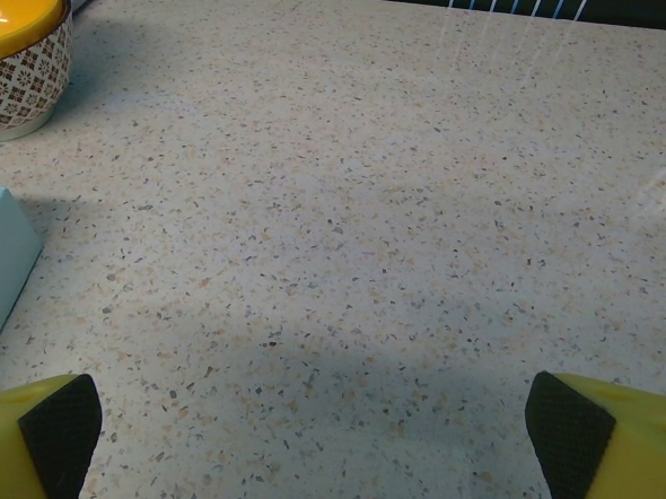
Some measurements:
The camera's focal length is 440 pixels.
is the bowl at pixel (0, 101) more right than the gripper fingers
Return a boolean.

false

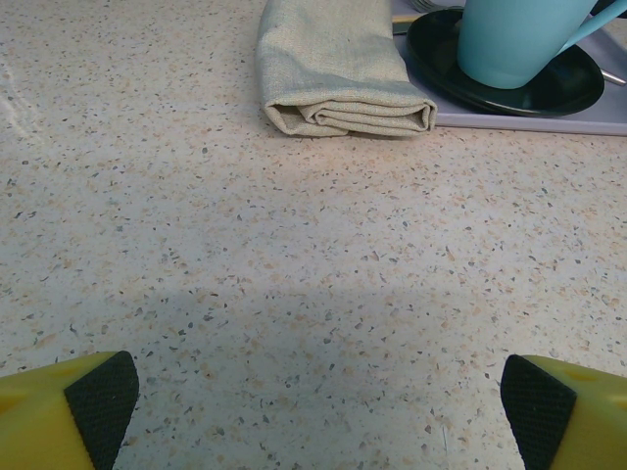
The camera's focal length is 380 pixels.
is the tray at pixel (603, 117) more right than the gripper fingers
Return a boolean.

true

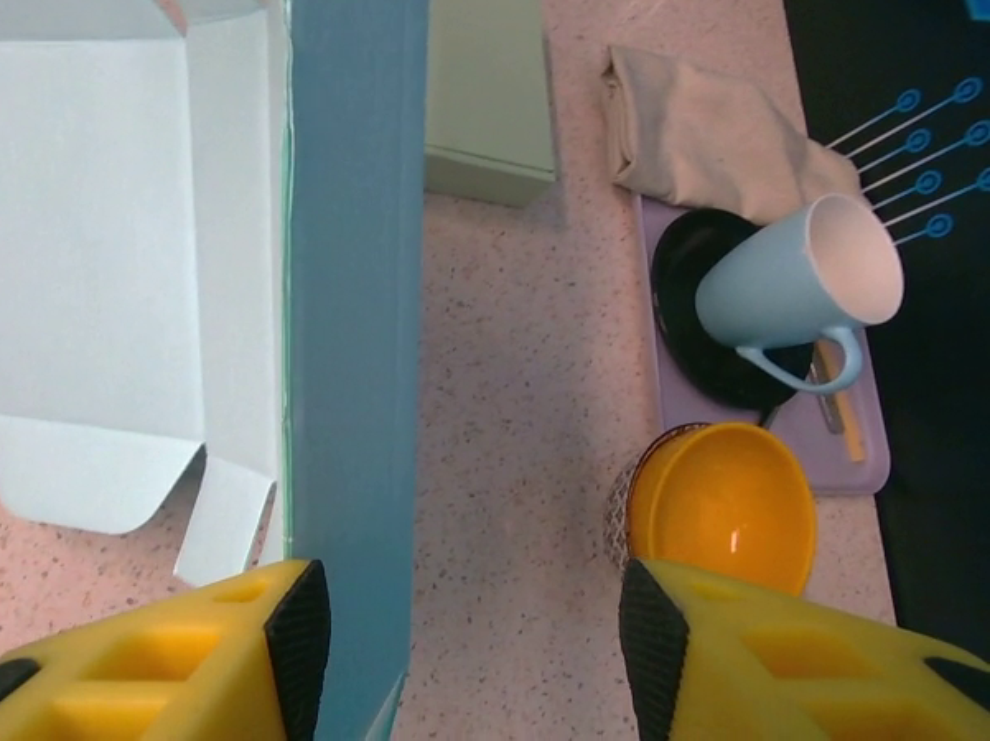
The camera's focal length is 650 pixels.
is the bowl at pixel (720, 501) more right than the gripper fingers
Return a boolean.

true

